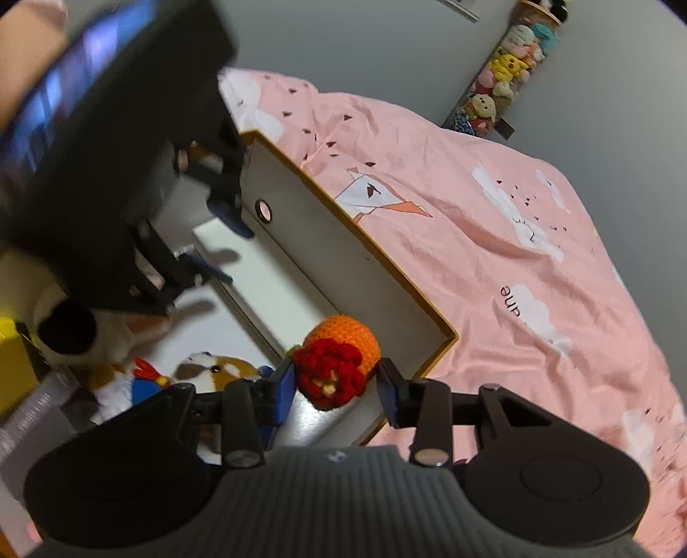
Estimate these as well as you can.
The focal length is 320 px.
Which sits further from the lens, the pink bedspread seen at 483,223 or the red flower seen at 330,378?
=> pink bedspread
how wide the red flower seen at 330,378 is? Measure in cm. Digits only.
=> 2.6
